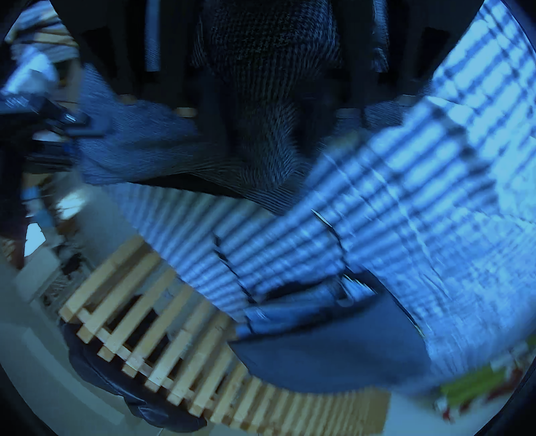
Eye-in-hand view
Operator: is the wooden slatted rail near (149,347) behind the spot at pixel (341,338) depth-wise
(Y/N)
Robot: Y
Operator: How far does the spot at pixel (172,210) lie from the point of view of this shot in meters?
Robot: Approx. 0.313 meters
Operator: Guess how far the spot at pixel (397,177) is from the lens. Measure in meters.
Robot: Approx. 0.168 meters
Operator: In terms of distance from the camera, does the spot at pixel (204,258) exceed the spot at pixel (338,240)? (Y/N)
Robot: Y
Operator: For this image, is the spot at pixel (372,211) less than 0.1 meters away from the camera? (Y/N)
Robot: N
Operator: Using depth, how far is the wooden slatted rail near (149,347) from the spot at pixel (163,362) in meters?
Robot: Approx. 0.045 meters
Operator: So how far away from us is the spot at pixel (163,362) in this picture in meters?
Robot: Approx. 0.320 meters
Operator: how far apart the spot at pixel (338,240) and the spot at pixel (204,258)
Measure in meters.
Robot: Approx. 0.238 meters
